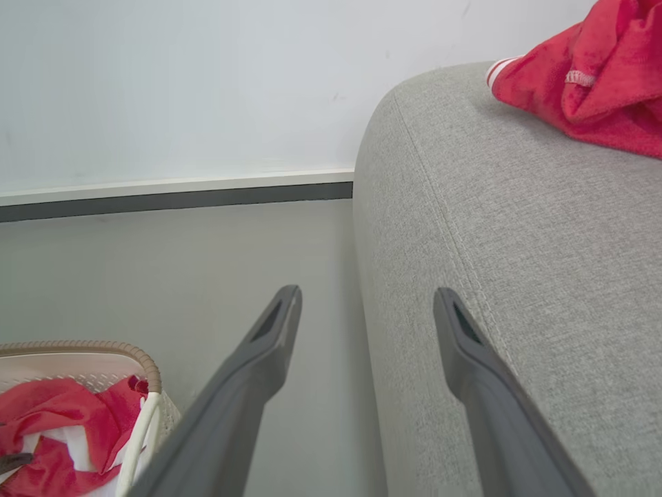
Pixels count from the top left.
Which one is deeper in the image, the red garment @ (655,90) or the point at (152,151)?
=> The point at (152,151) lies farther out.
